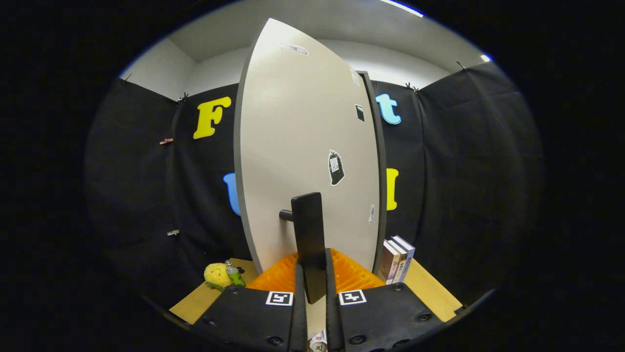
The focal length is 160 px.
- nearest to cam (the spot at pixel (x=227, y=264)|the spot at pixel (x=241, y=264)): spot at pixel (x=227, y=264)
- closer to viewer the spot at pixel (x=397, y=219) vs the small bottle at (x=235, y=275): small bottle at (x=235, y=275)
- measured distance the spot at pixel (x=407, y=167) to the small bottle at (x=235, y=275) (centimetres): 119.3
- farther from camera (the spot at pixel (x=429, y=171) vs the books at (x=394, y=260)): spot at pixel (x=429, y=171)
